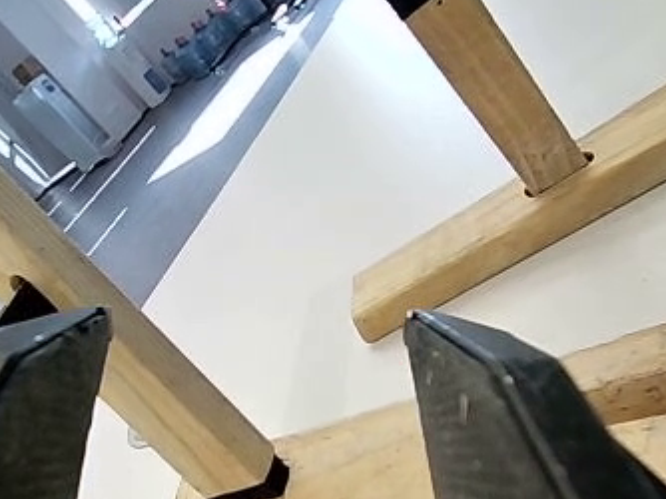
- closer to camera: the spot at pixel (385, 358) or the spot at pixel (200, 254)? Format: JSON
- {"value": "spot at pixel (385, 358)"}
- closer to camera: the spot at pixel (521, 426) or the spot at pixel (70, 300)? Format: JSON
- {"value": "spot at pixel (521, 426)"}
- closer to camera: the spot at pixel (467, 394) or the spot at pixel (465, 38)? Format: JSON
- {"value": "spot at pixel (467, 394)"}
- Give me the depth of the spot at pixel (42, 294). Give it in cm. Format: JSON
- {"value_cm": 20.6}
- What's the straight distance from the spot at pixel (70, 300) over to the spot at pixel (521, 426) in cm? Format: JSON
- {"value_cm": 18.0}
